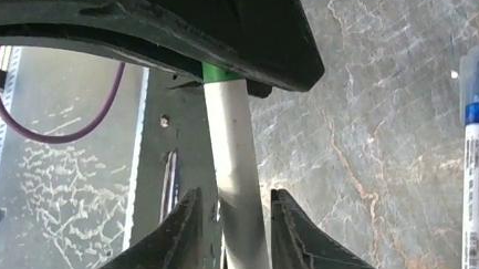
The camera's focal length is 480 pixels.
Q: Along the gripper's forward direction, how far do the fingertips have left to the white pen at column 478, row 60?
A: 106mm
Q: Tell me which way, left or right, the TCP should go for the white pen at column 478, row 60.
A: Right
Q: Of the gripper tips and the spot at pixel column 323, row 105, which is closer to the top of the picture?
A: The spot at pixel column 323, row 105
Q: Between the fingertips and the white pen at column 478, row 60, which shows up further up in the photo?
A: The white pen at column 478, row 60
